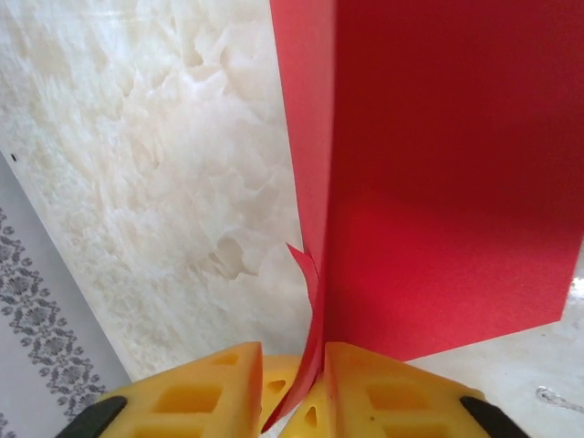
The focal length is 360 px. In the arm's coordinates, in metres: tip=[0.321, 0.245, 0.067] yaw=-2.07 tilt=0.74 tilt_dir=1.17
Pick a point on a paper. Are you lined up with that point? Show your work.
Paper: pixel (438, 182)
Spot straight below the gripper: (387, 273)
Gap right in the picture ≈ 0.010 m
Gap up in the picture ≈ 0.036 m
Picture right, in the arm's axes = (cos(yaw), sin(yaw)) = (cos(-2.07), sin(-2.07)) = (-0.479, -0.878)
Picture up, in the arm's axes = (-sin(yaw), cos(yaw)) = (0.878, -0.479)
Move = gap right · picture right + gap up · picture up = 0.010 · (-0.479, -0.878) + 0.036 · (0.878, -0.479) = (0.027, -0.026) m
Target = tip + move = (0.321, 0.245) + (0.027, -0.026) = (0.348, 0.219) m
Distance to move = √(0.027² + (-0.026)²) = 0.037 m
Lined up (within 0.02 m)? 0.037 ≥ 0.02, so no
